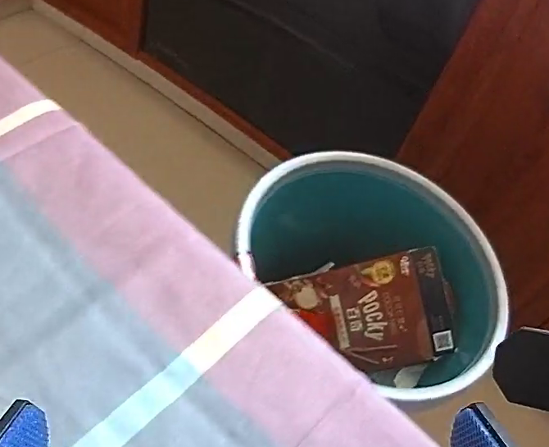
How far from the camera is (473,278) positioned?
0.43 metres

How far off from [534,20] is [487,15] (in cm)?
6.3

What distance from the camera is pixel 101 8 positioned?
3.469 ft

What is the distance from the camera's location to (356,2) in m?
0.69

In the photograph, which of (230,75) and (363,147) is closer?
(363,147)

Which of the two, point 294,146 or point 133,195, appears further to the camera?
point 294,146

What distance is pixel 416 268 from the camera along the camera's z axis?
1.457 ft

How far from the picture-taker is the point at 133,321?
244 millimetres

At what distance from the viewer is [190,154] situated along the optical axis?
40.81 inches

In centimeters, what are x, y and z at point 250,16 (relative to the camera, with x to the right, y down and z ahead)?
(-3.8, -35.9, 82.3)

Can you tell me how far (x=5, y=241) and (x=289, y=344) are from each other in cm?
16.7

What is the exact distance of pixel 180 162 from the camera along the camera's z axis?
1015mm

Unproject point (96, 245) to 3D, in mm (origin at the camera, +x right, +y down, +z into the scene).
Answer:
(-98, 11, 266)

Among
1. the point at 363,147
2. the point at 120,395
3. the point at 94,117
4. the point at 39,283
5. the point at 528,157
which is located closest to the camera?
the point at 120,395

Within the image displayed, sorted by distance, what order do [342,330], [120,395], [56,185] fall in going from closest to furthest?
[120,395], [56,185], [342,330]

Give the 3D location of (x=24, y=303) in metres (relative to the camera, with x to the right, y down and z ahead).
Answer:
(-0.128, 0.039, 0.233)

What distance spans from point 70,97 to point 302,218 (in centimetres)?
81.9

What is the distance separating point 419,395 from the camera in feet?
1.03

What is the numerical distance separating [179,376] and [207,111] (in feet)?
2.84

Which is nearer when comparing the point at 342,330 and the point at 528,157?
the point at 342,330

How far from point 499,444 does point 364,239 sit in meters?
0.42

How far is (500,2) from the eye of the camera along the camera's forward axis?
0.55 metres

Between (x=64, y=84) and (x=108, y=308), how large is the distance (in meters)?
1.01
